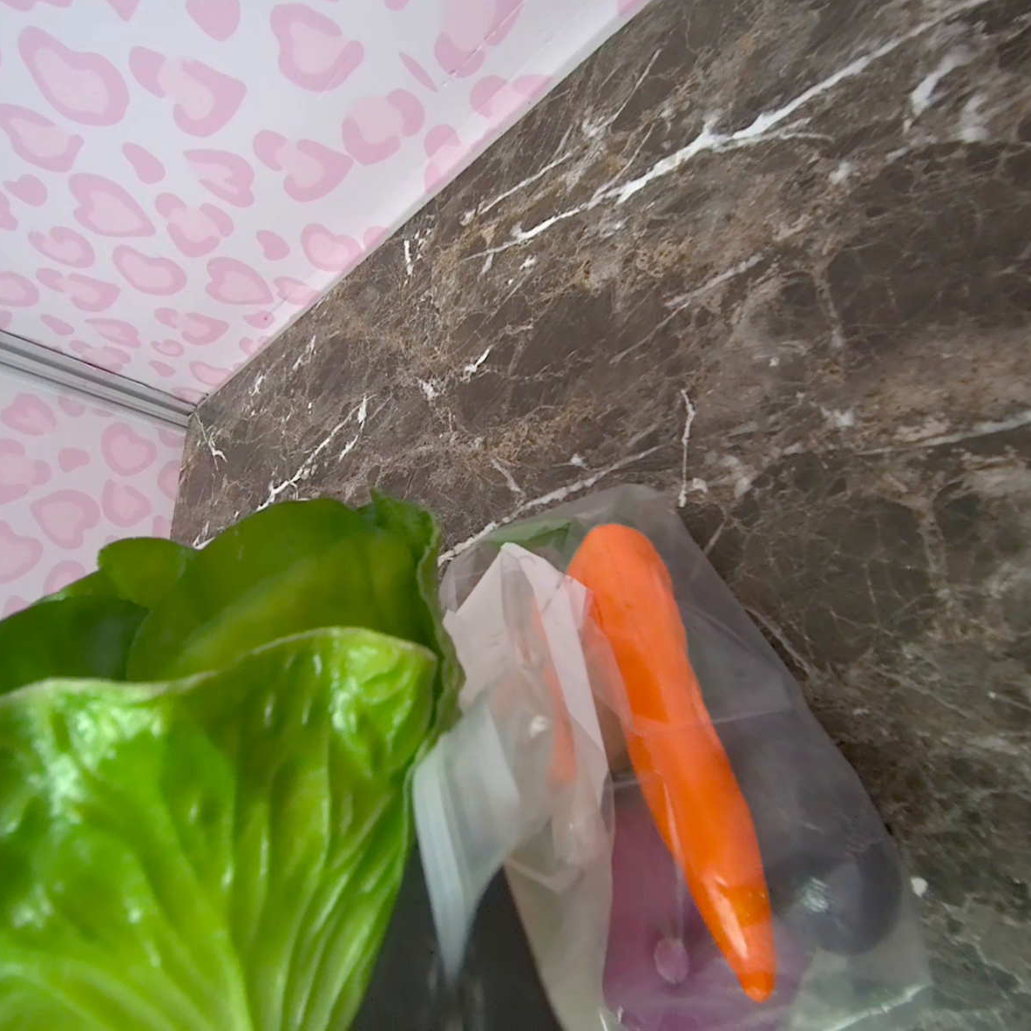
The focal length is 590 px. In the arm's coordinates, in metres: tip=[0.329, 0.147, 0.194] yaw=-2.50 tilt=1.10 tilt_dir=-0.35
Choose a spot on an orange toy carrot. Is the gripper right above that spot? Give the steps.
Orange toy carrot: at (730, 880)
Where the gripper would land: (735, 803)
Gap right in the picture ≈ -0.005 m
Gap up in the picture ≈ -0.018 m
Picture right, in the arm's axes = (cos(yaw), sin(yaw)) = (cos(-2.50), sin(-2.50)) = (-0.801, -0.598)
Picture up, in the arm's axes = (-sin(yaw), cos(yaw)) = (0.598, -0.801)
Move = gap right · picture right + gap up · picture up = -0.005 · (-0.801, -0.598) + (-0.018) · (0.598, -0.801) = (-0.007, 0.017) m
Goal = tip + move = (0.329, 0.147) + (-0.007, 0.017) = (0.322, 0.164) m
Distance to move = √((-0.007)² + 0.017²) = 0.018 m
Lined up (within 0.02 m)? 0.018 < 0.02, so yes
